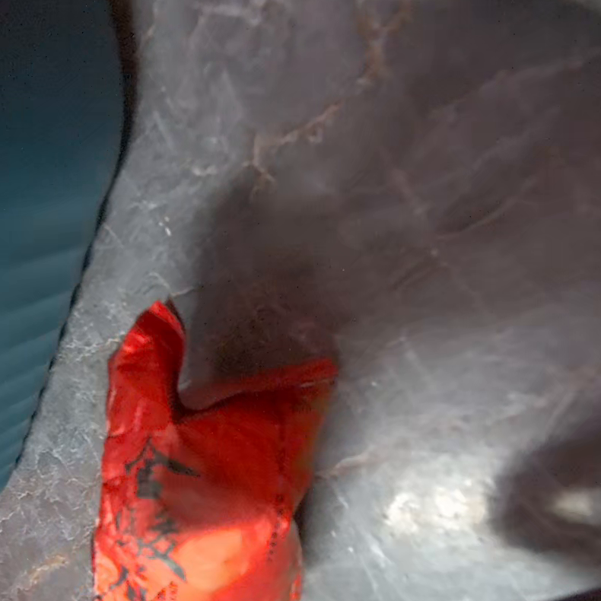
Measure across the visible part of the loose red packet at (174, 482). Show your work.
Actual size ~ 4.3 cm
Edge pixels: (101, 470), (301, 503)
Apparent size = sqrt((301 - 101)**2 + (503 - 470)**2) = 203 px
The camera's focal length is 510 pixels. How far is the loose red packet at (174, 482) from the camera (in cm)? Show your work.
Distance from the camera = focal length * actual size / apparent size = 510 * 4.3 / 203 = 10.8 cm
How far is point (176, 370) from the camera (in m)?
0.103
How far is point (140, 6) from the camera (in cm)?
12.0
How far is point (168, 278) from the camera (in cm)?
14.2
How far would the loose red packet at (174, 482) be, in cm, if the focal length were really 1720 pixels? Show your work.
Distance from the camera = focal length * actual size / apparent size = 1720 * 4.3 / 203 = 36.4 cm
